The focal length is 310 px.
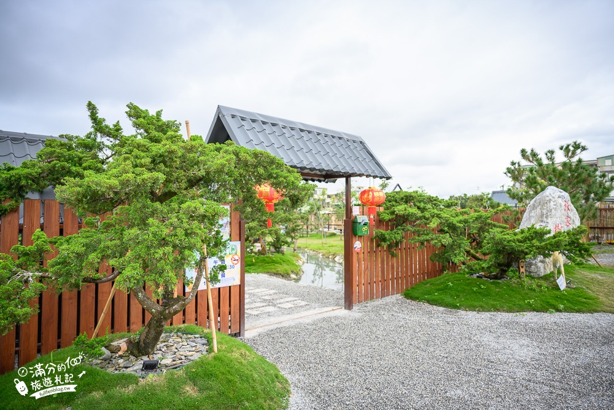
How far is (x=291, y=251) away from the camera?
56.3ft

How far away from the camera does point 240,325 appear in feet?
14.5

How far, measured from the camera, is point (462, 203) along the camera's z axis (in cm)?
2378

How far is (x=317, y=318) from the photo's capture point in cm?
533

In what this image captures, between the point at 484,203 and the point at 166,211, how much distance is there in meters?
21.5

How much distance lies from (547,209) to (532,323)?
13.1 ft

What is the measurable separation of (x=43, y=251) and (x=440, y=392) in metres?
3.59

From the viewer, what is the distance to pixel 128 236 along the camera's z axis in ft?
6.39

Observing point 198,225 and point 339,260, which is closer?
point 198,225

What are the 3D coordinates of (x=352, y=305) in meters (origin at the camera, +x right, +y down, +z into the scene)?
(0.86, 1.92, 5.95)

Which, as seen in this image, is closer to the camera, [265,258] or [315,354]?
[315,354]

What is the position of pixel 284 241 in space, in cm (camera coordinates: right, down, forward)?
(-87, 141, 1220)

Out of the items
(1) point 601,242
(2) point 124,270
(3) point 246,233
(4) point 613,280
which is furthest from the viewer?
(1) point 601,242

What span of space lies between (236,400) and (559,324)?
516cm

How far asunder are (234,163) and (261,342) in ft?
9.22

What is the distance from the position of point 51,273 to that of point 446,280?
23.1ft

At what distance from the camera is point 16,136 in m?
5.18

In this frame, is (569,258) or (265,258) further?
(265,258)

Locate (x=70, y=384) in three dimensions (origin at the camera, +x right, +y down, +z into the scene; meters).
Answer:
(-1.72, 1.31, 2.28)

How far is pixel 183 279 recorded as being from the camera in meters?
2.44

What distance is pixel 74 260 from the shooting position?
213cm

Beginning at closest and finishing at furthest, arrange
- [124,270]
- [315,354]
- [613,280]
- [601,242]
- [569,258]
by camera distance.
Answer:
[124,270]
[315,354]
[569,258]
[613,280]
[601,242]

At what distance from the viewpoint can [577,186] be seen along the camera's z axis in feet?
36.8
